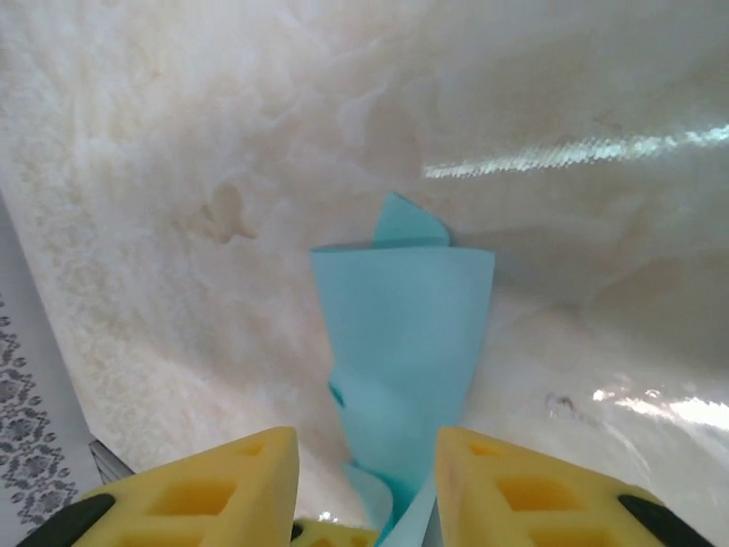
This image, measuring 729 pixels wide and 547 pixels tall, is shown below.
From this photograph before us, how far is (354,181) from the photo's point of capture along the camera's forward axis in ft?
0.49

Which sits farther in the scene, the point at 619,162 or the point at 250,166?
the point at 250,166

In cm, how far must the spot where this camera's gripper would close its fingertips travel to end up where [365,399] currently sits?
8.3

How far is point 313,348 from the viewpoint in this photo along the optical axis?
7.57 inches

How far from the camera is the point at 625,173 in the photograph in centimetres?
9.6

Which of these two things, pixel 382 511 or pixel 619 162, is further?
pixel 382 511

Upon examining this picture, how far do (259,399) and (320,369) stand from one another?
6.6 centimetres

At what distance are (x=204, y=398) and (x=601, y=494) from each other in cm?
27.4

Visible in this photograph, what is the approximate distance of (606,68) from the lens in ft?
0.30

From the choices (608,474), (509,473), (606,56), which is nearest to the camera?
(509,473)

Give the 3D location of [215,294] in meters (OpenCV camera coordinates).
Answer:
(-0.080, 0.009, 0.239)

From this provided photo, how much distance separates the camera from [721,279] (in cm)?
9.0

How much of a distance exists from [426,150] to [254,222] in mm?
94

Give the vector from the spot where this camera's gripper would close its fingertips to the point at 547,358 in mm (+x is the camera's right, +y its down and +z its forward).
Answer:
(49, -14, 28)

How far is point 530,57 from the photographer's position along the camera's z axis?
4.01 inches

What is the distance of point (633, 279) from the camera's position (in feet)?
0.33

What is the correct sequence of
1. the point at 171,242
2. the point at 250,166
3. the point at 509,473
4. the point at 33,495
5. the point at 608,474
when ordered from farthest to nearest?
the point at 33,495
the point at 171,242
the point at 250,166
the point at 608,474
the point at 509,473

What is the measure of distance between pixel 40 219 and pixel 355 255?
0.44 metres

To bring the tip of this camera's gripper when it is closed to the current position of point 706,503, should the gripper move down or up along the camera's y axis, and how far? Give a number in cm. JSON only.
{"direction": "down", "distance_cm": 1.8}

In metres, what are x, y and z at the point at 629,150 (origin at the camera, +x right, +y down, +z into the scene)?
(0.056, -0.027, 0.094)

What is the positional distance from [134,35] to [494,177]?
199 mm

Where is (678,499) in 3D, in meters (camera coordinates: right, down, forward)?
(0.077, 0.054, 0.109)

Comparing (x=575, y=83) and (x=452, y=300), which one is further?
(x=452, y=300)

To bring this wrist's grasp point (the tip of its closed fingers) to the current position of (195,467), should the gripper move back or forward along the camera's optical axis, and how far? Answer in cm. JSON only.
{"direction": "back", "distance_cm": 2.2}

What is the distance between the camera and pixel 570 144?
10.2cm

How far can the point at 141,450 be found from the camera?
17.92 inches

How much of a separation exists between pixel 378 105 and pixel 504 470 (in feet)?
0.34
